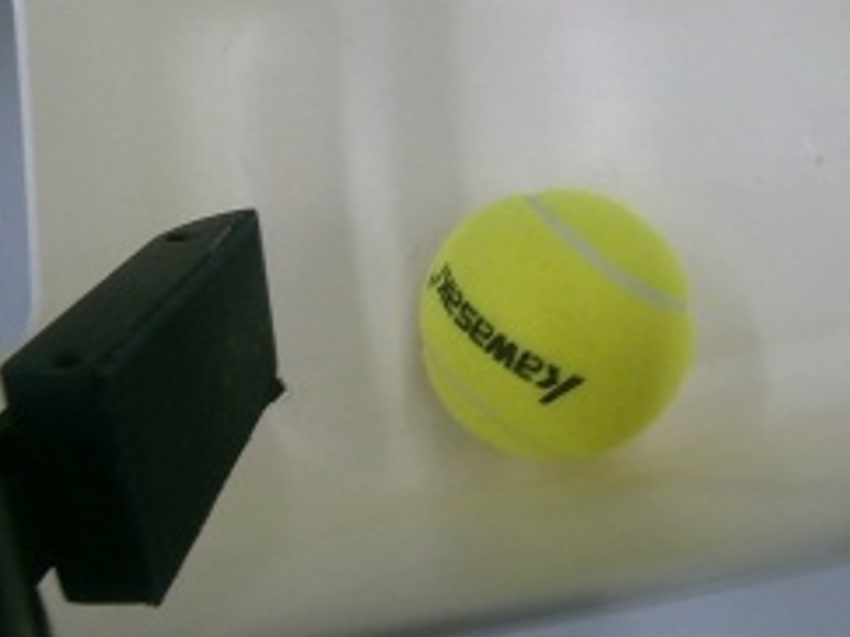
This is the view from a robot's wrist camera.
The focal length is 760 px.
Operator: What's the minimum gripper opening that fits around the yellow tennis ball located at (554, 323)?
(A) 6.8 cm
(B) 3.3 cm
(C) 14.0 cm
(D) 1.6 cm
Robot: A
